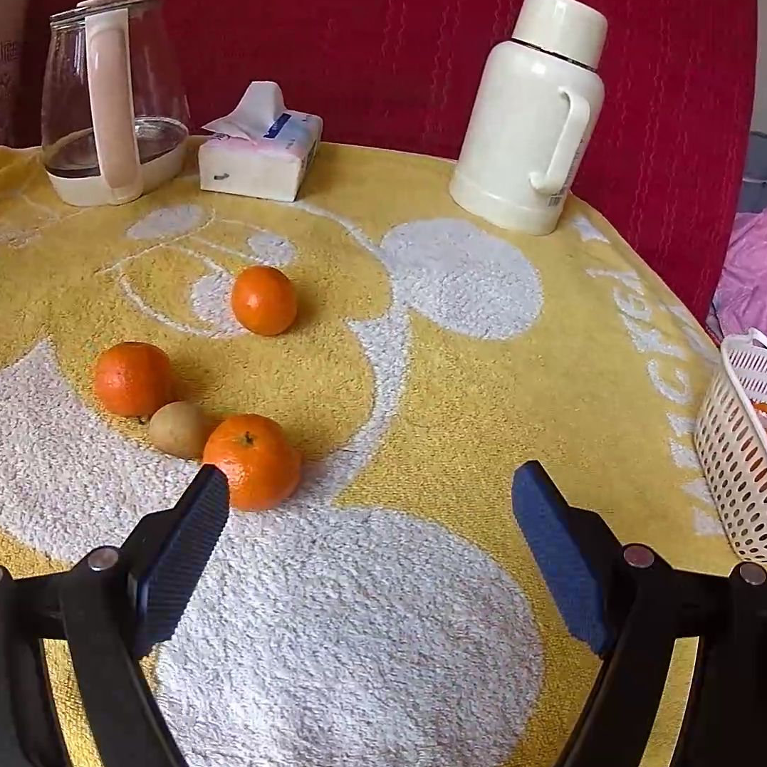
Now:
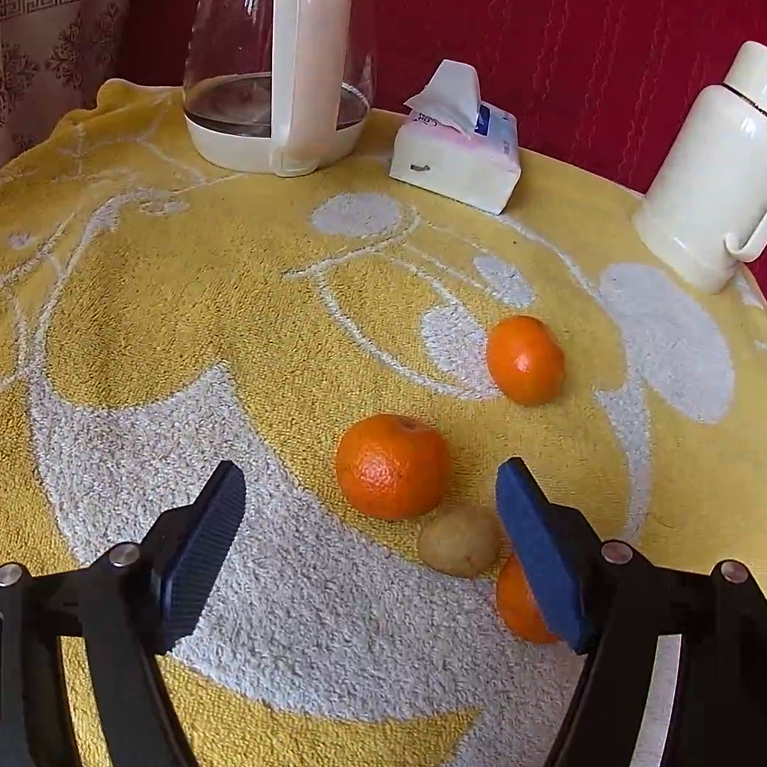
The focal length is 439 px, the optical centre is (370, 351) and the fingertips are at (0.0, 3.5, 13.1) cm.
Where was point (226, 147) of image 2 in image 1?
[76, 189]
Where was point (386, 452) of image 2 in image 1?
[115, 362]
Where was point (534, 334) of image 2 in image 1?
[263, 278]
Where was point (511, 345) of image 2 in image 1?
[244, 289]
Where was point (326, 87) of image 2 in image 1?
[119, 131]
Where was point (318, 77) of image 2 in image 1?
[113, 124]
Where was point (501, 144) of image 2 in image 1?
[286, 142]
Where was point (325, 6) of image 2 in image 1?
[106, 71]
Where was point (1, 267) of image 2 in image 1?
out of view
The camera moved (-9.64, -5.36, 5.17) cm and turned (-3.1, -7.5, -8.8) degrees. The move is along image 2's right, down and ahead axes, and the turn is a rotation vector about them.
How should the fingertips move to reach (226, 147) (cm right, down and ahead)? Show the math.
In image 1: (76, 189)
Lens distortion: too large to triangulate
Depth by eye ≈ 28.0 cm
Right of the camera ≈ -10.4 cm
Down from the camera ≈ -14.7 cm
Offset = (right, down, depth) − fingertips = (-10.4, -14.7, 28.0) − (0.0, 3.5, 13.1) = (-10.4, -18.2, 14.9) cm
Would closing now pinch that exact spot? no
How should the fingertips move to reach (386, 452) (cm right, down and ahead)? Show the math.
In image 1: (115, 362)
Lens distortion: too large to triangulate
Depth by eye ≈ 13.7 cm
Right of the camera = (x − centre x) × depth ÷ focal length = (386 − 370) × 13.7 ÷ 439 = 0.5 cm
Down from the camera = (y − centre y) × depth ÷ focal length = (452 − 351) × 13.7 ÷ 439 = 3.2 cm
Offset = (right, down, depth) − fingertips = (0.5, 3.2, 13.7) − (0.0, 3.5, 13.1) = (0.5, -0.3, 0.6) cm
Would closing now pinch that exact spot? maybe
